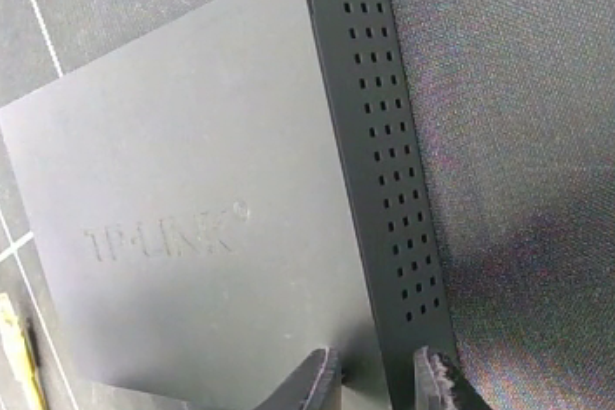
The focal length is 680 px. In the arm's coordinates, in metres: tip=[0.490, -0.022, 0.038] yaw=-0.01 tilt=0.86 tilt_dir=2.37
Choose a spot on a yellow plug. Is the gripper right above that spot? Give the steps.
Yellow plug: pixel (6, 321)
Where the gripper would land: (376, 364)
Gap right in the picture ≈ -0.255 m
Gap up in the picture ≈ -0.062 m, after correcting for the viewing angle (in raw pixels, the point is above the landing spot)
Picture right, in the arm's axes = (cos(yaw), sin(yaw)) = (cos(-0.01), sin(-0.01)) = (1.000, -0.010)
Picture up, in the arm's axes = (-sin(yaw), cos(yaw)) = (0.010, 1.000)
Move = gap right × picture right + gap up × picture up = -0.255 × (1.000, -0.010) + (-0.062) × (0.010, 1.000) = (-0.256, -0.059) m
Goal = tip + move = (0.490, -0.022) + (-0.256, -0.059) = (0.234, -0.081) m
Distance to move = √((-0.256)² + (-0.059)²) = 0.263 m
Lined up (within 0.02 m)? 0.263 ≥ 0.02, so no
